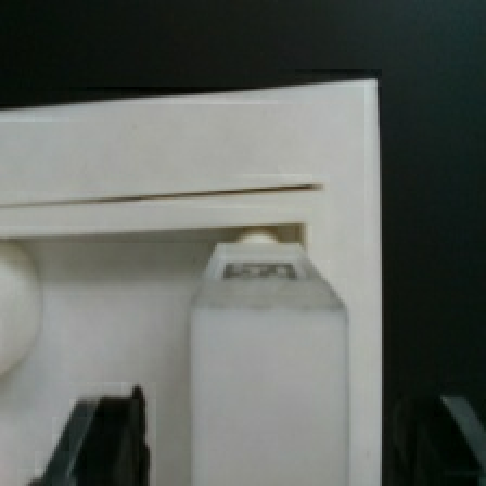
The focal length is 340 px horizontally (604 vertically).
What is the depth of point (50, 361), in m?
0.157
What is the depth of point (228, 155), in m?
0.124
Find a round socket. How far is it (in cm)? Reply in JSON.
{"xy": [257, 235], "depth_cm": 12.9}
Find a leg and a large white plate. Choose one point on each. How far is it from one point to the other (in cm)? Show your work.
Leg: pixel (272, 359), depth ≈ 6.5 cm
Large white plate: pixel (196, 142), depth ≈ 12.4 cm
Offset in the image plane ≈ 4.0 cm
Depth offset = 12.4 - 6.5 = 5.9 cm
Total distance = sqrt(offset in the image plane^2 + depth offset^2) = sqrt(4.0^2 + 5.9^2) = 7.1 cm
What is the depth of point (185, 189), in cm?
12.5
